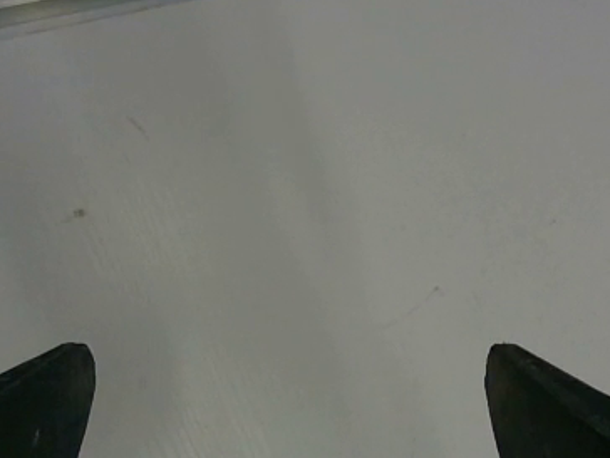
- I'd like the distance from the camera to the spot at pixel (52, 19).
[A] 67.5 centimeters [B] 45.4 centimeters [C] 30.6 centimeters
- C
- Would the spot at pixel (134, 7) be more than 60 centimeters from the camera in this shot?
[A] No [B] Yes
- A
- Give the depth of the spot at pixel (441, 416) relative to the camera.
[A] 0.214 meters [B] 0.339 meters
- B
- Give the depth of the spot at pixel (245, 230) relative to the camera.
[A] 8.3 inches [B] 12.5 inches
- B
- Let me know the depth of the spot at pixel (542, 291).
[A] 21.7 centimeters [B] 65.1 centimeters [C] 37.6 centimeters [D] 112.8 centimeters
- C
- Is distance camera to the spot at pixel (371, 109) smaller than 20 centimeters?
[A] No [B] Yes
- A
